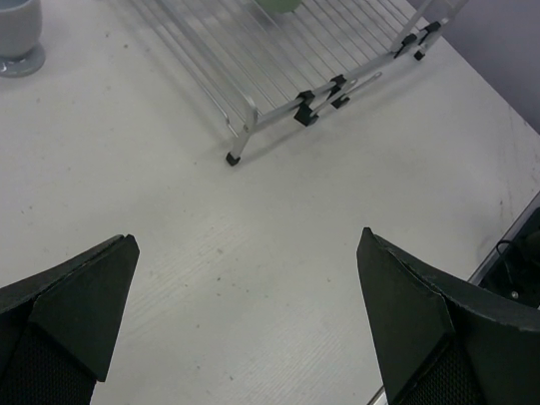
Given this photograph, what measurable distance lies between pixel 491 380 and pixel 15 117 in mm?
463

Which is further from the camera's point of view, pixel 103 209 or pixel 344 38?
pixel 344 38

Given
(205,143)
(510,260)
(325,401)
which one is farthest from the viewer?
(510,260)

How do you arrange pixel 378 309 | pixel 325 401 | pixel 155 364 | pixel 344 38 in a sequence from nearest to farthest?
1. pixel 378 309
2. pixel 155 364
3. pixel 325 401
4. pixel 344 38

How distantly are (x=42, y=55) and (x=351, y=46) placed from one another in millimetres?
441

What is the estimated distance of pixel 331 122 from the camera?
53.8cm

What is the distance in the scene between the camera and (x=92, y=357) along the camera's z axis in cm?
11.4

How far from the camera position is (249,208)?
17.32 inches

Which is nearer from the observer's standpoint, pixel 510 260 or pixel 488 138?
pixel 510 260

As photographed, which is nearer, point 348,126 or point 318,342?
point 318,342

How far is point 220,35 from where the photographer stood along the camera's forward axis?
54.0 centimetres

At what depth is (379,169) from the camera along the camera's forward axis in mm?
531

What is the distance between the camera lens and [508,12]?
673 mm

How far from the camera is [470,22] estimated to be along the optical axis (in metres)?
0.72

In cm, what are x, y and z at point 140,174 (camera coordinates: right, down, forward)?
(-13.9, -3.1, 41.5)

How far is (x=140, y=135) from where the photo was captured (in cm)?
43.5

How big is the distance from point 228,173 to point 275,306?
0.522 feet

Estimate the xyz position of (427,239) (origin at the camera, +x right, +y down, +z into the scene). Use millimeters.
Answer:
(204, 48, 505)

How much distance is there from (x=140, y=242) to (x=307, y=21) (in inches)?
17.44

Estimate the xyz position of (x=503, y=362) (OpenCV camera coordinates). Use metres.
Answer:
(0.039, 0.027, 0.065)

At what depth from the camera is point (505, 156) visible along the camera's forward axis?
2.075ft

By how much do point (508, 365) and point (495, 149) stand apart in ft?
2.18

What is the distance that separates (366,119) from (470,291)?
0.50m
